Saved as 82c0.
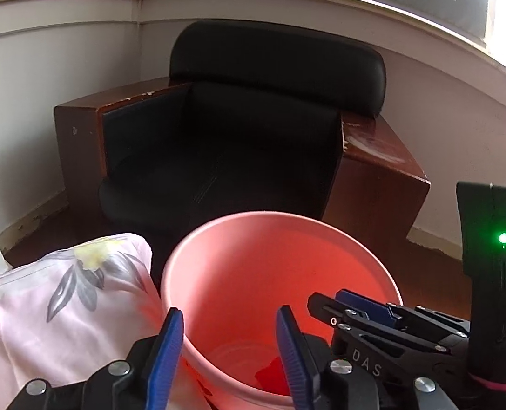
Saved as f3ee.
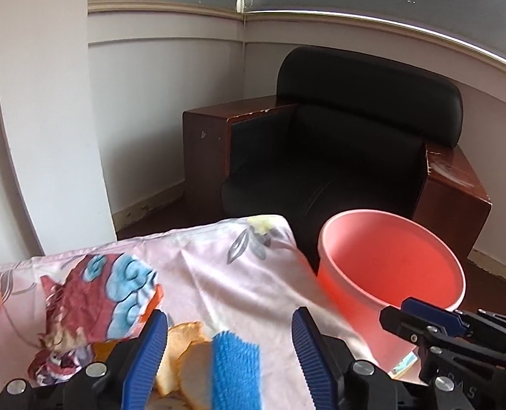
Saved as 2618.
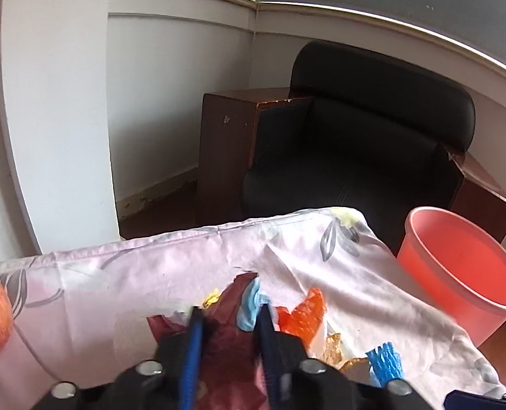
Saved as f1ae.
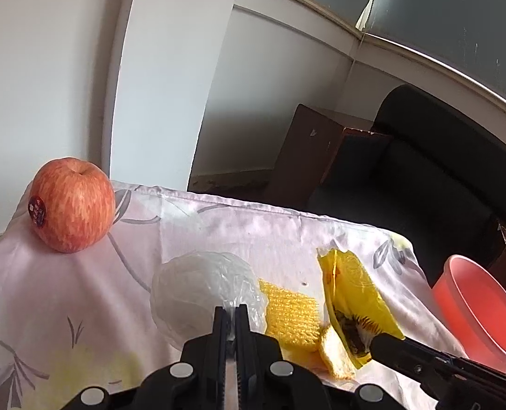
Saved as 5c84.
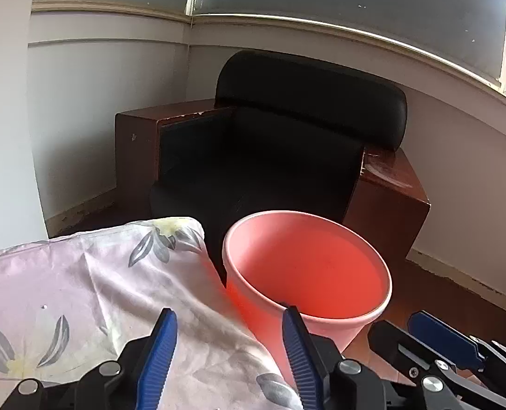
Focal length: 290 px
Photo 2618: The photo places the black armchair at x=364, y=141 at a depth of 103.4cm.
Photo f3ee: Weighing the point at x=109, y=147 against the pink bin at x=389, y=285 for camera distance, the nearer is the pink bin at x=389, y=285.
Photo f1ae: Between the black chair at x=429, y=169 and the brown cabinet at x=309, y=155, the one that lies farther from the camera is the black chair.
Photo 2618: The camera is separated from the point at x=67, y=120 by 56.6cm.
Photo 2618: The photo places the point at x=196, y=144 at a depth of 139.9cm.
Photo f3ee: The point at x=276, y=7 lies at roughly 125.0cm from the camera.
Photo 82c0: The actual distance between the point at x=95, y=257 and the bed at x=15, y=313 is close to 10.4cm.
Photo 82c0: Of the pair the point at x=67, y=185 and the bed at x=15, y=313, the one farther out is the point at x=67, y=185.
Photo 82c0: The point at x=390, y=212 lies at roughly 49.6cm from the camera.
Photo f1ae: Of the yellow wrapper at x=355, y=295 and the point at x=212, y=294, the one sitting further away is the yellow wrapper at x=355, y=295.
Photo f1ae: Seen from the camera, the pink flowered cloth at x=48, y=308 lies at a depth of 16.3cm.
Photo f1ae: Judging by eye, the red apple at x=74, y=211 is 19.0cm from the camera.
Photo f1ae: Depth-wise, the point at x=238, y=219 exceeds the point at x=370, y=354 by 16.6cm.
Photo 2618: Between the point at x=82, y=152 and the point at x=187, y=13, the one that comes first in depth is the point at x=82, y=152.
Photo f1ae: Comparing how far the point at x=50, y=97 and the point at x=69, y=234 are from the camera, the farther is the point at x=50, y=97.
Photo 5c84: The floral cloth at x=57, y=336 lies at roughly 21.4cm from the camera.
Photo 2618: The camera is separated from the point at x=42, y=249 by 61.4cm.
